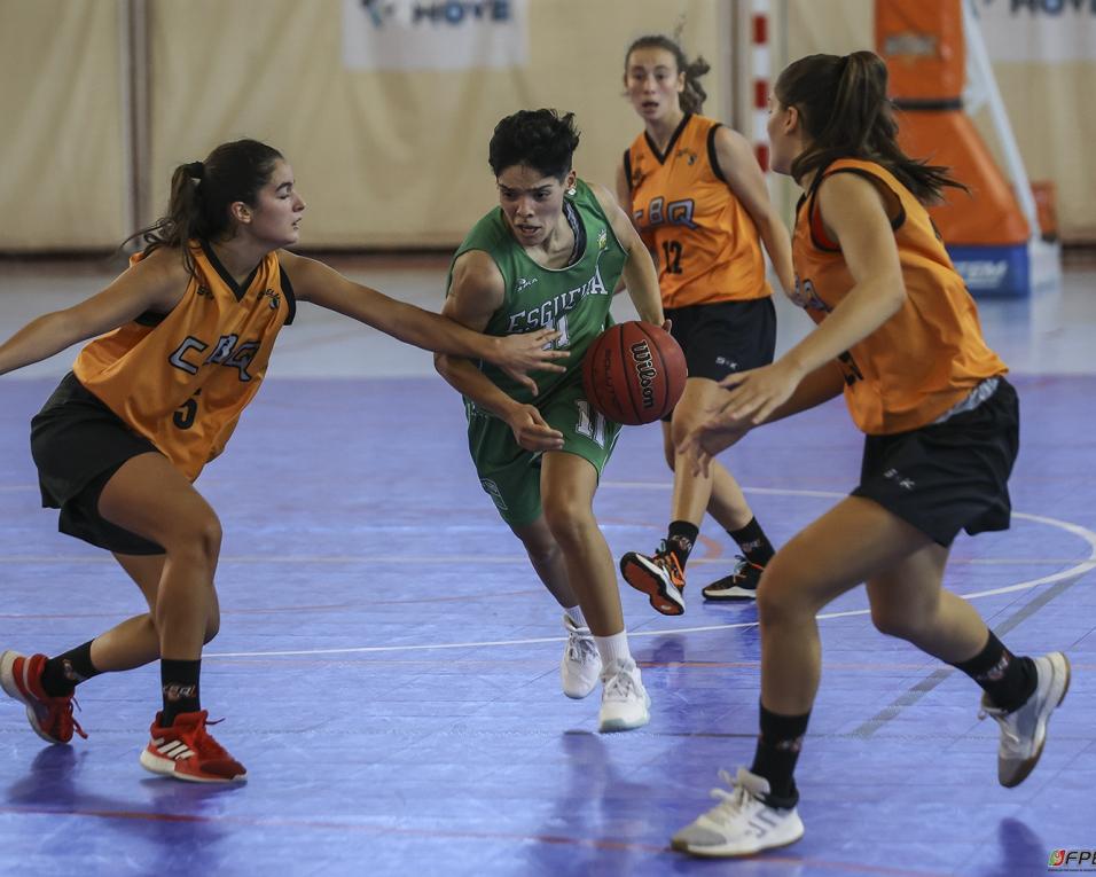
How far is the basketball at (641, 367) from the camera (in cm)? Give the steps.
Opposite edges: (582, 374), (688, 374)
True size ≈ 25.5 cm
Size in the image = 688 − 582 = 106 px
Focal length ≈ 3620 px
Depth = focal length × true size / size in the image = 3620 × 25.5 / 106 = 870.8 cm
